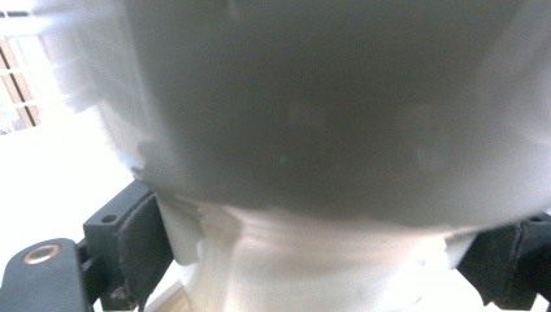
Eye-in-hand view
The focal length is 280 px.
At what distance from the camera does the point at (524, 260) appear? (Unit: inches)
2.5 inches
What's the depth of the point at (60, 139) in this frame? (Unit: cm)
38.0 centimetres
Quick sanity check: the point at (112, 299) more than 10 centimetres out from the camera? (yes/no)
no
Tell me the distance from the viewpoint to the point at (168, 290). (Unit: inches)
8.3 inches
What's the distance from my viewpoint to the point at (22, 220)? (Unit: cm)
26.0 centimetres
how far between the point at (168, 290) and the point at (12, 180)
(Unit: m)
0.241 metres
